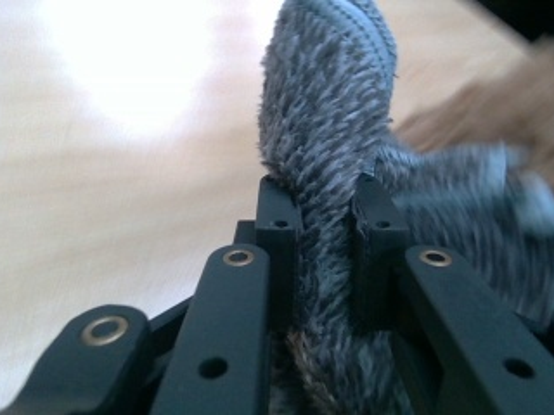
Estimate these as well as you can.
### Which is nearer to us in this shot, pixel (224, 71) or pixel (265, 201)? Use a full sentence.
In this photo, of pixel (224, 71) and pixel (265, 201), the one closer to the camera is pixel (265, 201).

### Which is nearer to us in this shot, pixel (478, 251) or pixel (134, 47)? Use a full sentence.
In this photo, of pixel (478, 251) and pixel (134, 47), the one closer to the camera is pixel (478, 251).

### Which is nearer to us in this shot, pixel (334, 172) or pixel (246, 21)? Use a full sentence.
In this photo, of pixel (334, 172) and pixel (246, 21), the one closer to the camera is pixel (334, 172).

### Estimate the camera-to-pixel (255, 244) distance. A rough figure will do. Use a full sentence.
Pixel (255, 244) sits 9 cm from the camera.

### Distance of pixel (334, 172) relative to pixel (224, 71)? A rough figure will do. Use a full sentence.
The real-world distance between pixel (224, 71) and pixel (334, 172) is approximately 26 cm.

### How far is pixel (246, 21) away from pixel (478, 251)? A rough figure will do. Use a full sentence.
The estimated distance from pixel (478, 251) to pixel (246, 21) is 37 cm.

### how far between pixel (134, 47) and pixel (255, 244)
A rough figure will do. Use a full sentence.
distance from pixel (134, 47) to pixel (255, 244) is roughly 29 cm

